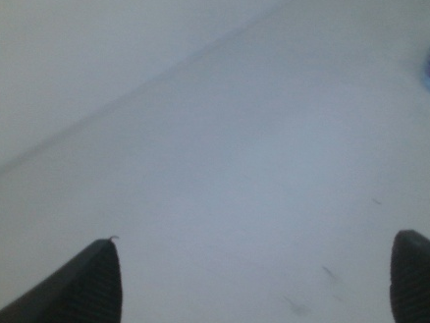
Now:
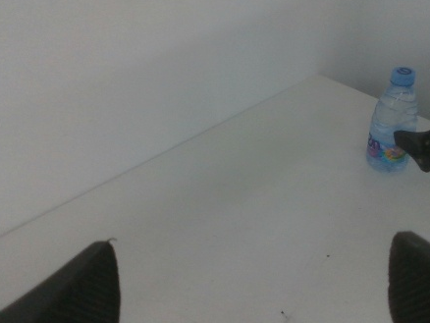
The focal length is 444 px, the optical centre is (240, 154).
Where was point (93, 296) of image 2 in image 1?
on the gripper
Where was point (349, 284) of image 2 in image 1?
hidden
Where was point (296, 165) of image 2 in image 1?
[336, 83]
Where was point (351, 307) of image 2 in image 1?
hidden
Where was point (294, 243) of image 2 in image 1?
[336, 184]
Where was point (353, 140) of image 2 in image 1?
[404, 52]
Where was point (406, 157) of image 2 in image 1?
out of view
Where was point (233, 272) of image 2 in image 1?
[268, 217]
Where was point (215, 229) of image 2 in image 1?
[245, 162]
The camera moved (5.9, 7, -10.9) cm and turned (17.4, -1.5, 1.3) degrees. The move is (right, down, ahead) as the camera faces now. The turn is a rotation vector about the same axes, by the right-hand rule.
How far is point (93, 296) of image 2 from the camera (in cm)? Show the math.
Same point in image 1: it moves with the camera, so can't triangulate
Depth by eye ≈ 9.9 cm
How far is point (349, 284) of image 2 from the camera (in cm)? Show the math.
Same point in image 1: hidden, so can't triangulate
Depth by eye ≈ 54.4 cm
